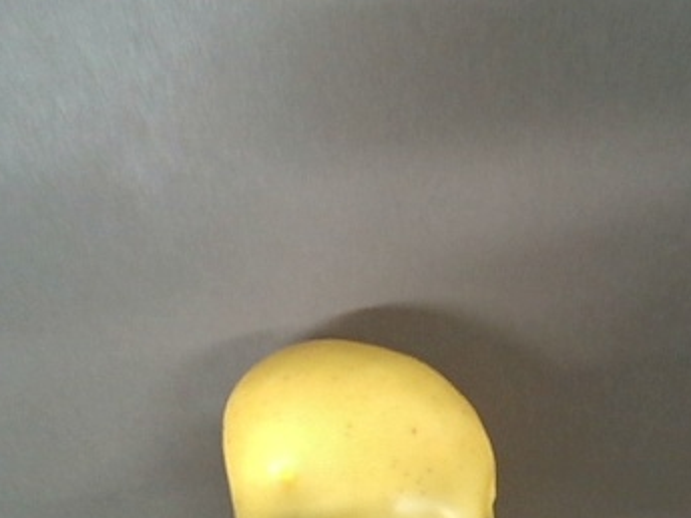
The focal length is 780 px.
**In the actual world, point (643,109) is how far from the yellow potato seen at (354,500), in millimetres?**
97 mm

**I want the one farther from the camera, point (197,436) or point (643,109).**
point (197,436)

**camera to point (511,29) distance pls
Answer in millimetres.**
156 mm

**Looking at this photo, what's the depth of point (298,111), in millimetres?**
165 mm

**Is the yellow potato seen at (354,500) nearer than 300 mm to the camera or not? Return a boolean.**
true

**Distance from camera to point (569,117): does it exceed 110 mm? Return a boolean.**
true

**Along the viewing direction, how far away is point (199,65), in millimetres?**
165 mm

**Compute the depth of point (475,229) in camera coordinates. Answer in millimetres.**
167 mm

